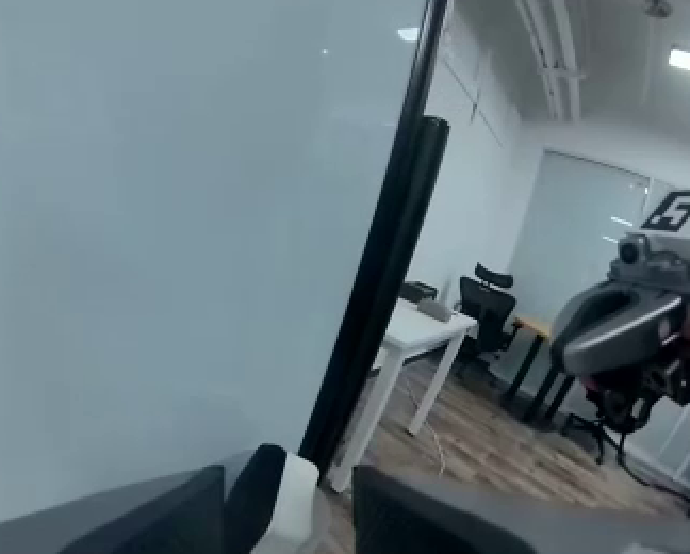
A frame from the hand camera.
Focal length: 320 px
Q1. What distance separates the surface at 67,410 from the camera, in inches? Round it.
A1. Looks like 3 in.

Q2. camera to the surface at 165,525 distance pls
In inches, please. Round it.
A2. I'd say 2 in.

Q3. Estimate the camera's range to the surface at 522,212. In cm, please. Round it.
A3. 340 cm or so.

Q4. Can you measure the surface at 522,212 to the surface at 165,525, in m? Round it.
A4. Roughly 3.96 m in a straight line.

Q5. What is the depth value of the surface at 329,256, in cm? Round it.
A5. Somewhere near 17 cm.

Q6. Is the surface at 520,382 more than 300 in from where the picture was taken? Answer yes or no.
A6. No

